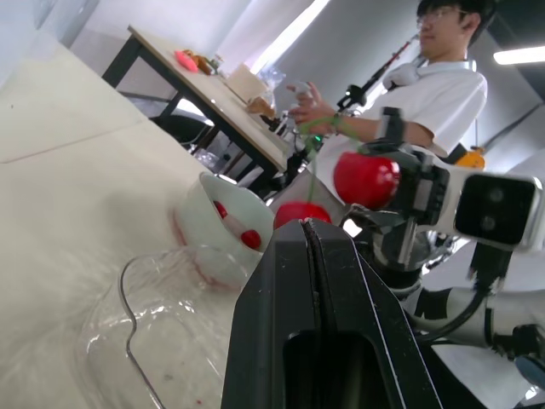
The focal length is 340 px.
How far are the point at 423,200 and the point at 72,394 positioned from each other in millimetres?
261

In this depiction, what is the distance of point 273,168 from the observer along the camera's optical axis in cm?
129.3

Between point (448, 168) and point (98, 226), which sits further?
point (98, 226)

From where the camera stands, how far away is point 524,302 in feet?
1.107

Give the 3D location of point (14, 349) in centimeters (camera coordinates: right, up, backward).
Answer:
(-16.2, -9.1, -20.7)

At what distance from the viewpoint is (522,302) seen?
1.112 feet

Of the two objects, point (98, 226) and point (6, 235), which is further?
point (98, 226)

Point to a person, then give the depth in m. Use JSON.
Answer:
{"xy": [425, 76], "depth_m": 0.997}

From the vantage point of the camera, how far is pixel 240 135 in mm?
1259

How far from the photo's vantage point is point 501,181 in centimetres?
20.4

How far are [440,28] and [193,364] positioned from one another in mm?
1101

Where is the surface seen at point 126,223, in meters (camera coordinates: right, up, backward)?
(-0.167, -0.021, -0.379)

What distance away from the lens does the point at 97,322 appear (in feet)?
0.849

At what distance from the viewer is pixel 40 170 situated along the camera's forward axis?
1.140ft

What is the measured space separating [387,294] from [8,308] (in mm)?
260

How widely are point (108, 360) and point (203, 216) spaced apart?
0.186 metres

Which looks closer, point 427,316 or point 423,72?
point 427,316

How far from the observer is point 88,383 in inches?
8.73
